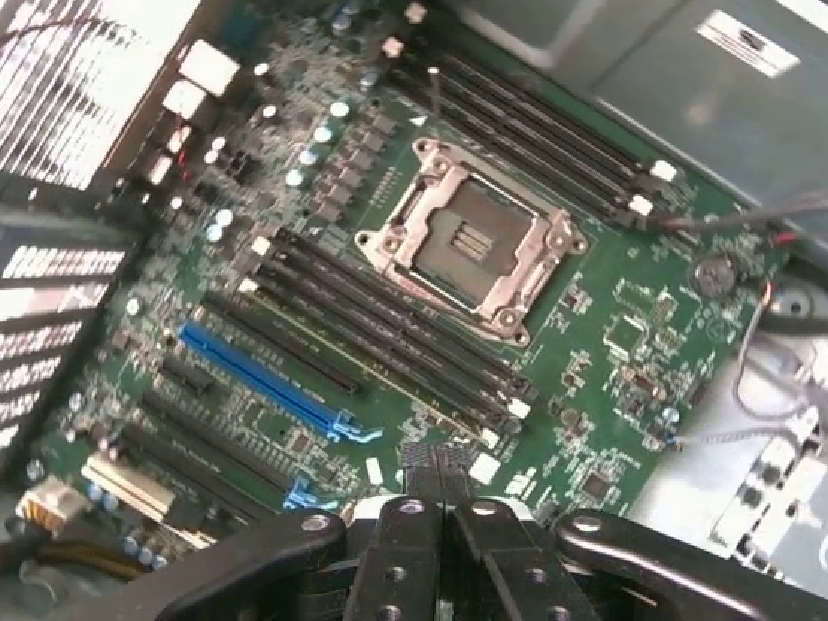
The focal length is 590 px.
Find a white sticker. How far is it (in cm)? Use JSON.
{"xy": [739, 39], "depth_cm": 19.3}
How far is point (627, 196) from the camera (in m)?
0.29
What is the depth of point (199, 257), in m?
0.30
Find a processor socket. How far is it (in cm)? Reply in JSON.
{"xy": [470, 241], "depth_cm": 29.9}
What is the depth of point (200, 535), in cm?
28.7
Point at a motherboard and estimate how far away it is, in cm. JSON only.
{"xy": [408, 248], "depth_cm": 29.5}
